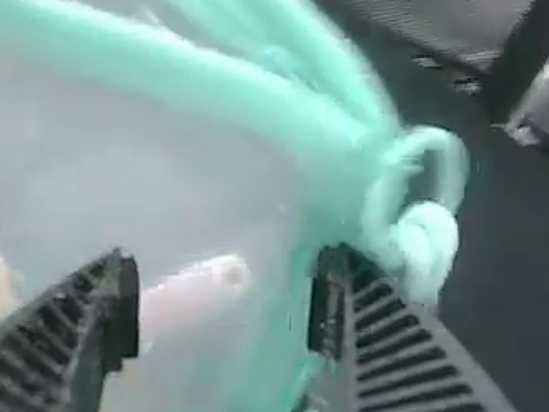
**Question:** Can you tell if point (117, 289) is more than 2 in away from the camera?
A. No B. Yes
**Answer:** B. Yes

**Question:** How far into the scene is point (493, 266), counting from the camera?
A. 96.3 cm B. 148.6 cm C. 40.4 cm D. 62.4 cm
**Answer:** C. 40.4 cm

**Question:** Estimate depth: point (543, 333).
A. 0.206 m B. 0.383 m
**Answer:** B. 0.383 m

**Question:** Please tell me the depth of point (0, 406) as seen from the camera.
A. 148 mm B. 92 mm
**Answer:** B. 92 mm

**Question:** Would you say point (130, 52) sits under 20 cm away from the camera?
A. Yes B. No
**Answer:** A. Yes

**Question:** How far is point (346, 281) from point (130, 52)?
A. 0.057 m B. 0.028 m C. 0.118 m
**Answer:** A. 0.057 m

